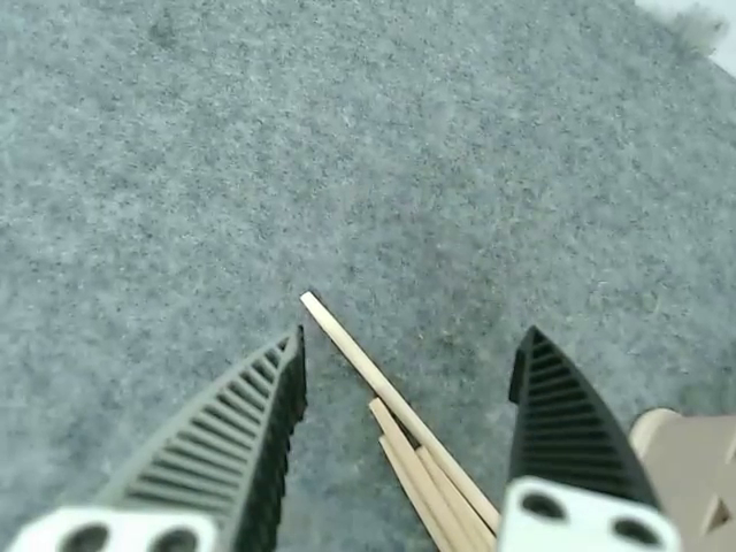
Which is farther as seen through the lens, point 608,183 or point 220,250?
point 608,183

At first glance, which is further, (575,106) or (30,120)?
(575,106)

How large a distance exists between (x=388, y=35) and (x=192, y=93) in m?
0.092

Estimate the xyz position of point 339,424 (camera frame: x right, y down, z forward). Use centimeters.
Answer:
(-0.6, 5.1, 17.4)

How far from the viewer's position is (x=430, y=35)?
237 millimetres

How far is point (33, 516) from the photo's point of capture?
0.140 meters

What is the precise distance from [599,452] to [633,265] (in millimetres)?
184

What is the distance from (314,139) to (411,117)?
47mm

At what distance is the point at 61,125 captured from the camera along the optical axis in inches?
6.64

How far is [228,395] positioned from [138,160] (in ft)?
0.355

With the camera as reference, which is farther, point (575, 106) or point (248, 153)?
point (575, 106)

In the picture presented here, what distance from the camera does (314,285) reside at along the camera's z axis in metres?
0.185

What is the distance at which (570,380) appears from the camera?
0.341 ft

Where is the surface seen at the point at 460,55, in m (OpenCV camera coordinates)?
(0.047, -0.099, 0.240)

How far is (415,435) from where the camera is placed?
7.00 inches

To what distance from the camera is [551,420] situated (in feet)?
0.309

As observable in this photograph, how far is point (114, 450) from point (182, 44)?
0.137 m

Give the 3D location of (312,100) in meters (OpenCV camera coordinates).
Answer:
(-0.018, -0.066, 0.204)

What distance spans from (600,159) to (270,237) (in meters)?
0.171

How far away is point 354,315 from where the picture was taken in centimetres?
18.7

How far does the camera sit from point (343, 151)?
204 millimetres
